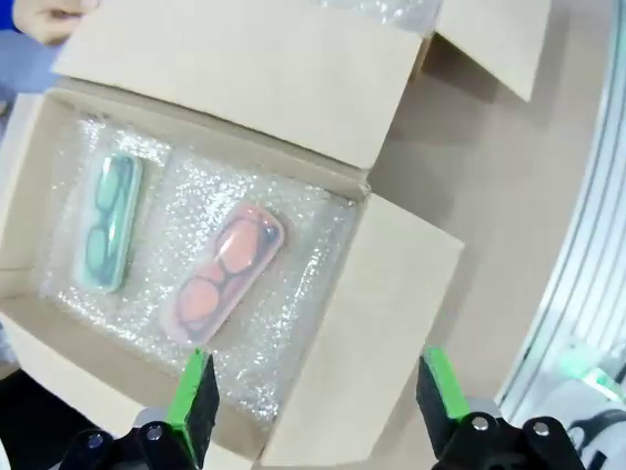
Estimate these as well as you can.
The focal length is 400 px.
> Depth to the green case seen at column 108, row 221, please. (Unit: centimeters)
~42.8cm
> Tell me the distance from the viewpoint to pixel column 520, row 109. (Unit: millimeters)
~385mm
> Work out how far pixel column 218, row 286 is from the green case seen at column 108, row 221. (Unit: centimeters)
~15.5cm
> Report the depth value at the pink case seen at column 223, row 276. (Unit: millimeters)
~421mm
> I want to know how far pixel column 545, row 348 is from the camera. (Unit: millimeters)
~504mm
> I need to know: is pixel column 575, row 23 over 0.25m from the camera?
Yep
